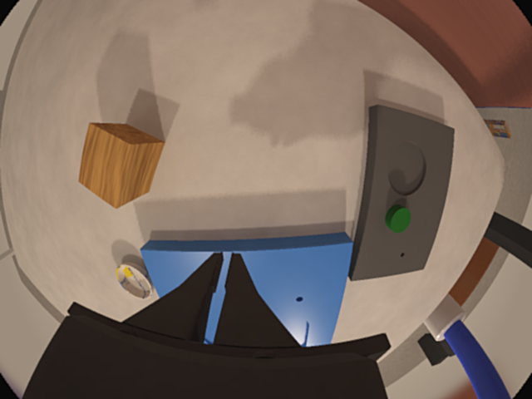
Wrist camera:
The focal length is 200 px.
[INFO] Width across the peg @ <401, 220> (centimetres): 2.3
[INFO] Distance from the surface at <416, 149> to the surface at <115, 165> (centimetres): 23.7
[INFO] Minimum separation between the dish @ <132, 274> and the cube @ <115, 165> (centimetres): 8.7
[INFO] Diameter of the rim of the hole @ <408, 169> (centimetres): 4.7
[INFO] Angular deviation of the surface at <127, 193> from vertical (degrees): 0
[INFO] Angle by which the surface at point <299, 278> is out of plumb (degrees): 90
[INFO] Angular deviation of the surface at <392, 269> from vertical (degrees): 90
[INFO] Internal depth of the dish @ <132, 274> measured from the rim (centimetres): 1.0
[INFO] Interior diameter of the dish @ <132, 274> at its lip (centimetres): 4.7
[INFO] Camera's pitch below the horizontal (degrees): 73
